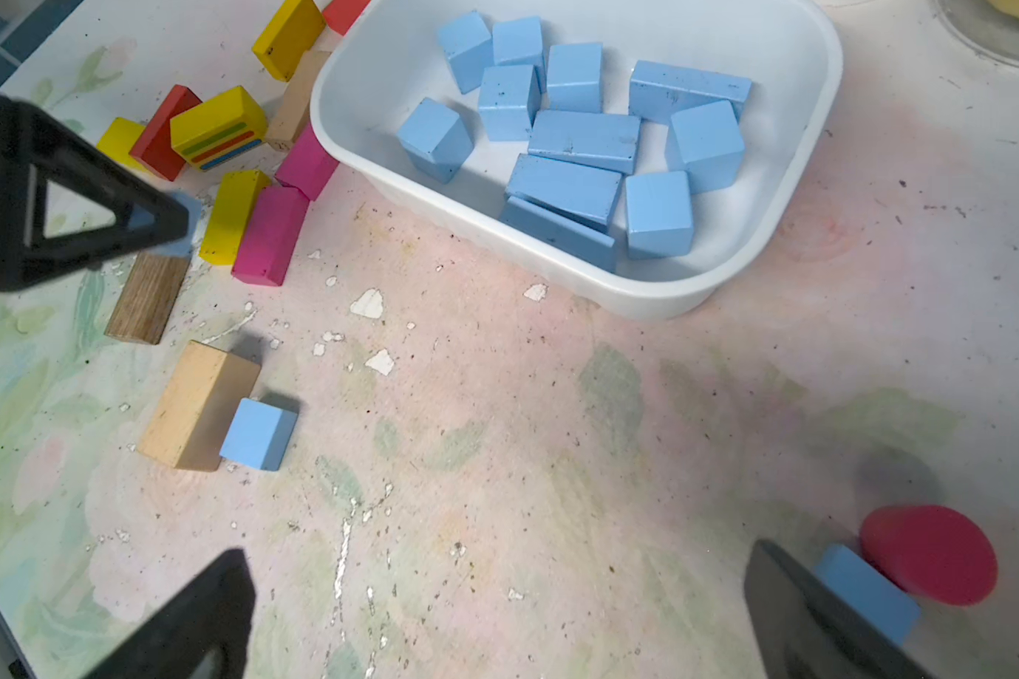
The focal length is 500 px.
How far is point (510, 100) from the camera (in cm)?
29.4
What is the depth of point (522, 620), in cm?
22.2
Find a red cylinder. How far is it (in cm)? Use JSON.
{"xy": [924, 546], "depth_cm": 17.6}
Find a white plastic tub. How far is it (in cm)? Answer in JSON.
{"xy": [663, 10], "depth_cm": 27.6}
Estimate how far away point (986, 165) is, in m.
0.249
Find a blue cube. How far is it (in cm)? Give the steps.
Pixel: (703, 140)
Edges: (694, 108), (714, 189)
Span in pixels = √((714 − 694)² + (189 − 108)²) = 83 px
Real span ≈ 4.1 cm
Depth = focal length × real span ÷ span in pixels = 500 × 4.1 ÷ 83 = 24.7 cm
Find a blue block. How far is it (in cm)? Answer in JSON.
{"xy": [875, 598], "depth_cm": 18.5}
